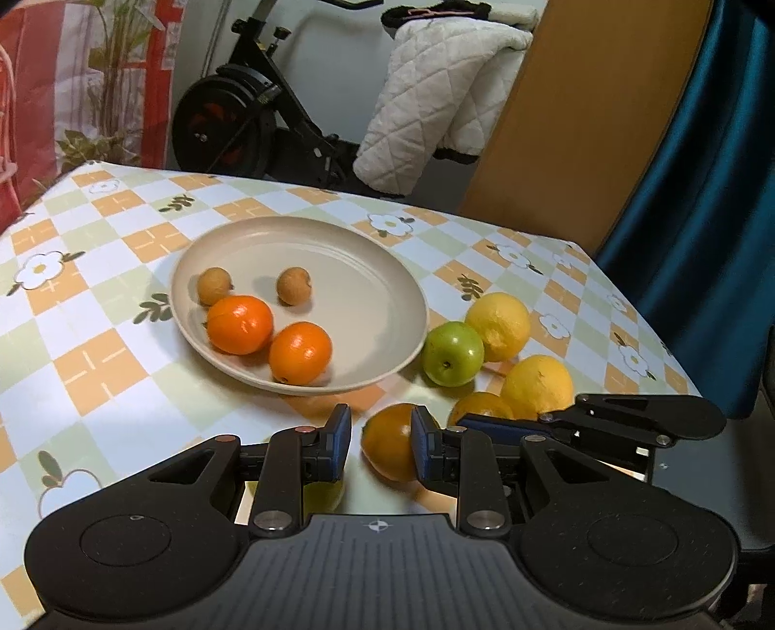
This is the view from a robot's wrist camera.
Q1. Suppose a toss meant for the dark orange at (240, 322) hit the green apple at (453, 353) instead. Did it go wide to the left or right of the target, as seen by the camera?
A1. right

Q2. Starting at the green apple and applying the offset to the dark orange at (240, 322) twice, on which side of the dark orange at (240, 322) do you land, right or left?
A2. left

